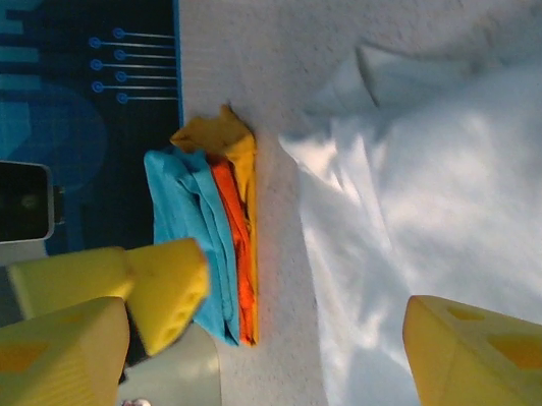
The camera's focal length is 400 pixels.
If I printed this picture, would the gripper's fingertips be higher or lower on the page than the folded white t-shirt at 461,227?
In the picture, the gripper's fingertips appear lower than the folded white t-shirt at 461,227.

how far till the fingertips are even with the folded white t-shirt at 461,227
Roughly 0.053 m ahead of the tips.

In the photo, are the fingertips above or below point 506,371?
The fingertips appear above point 506,371 in the photo.

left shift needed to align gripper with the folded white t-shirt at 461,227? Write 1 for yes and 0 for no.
0

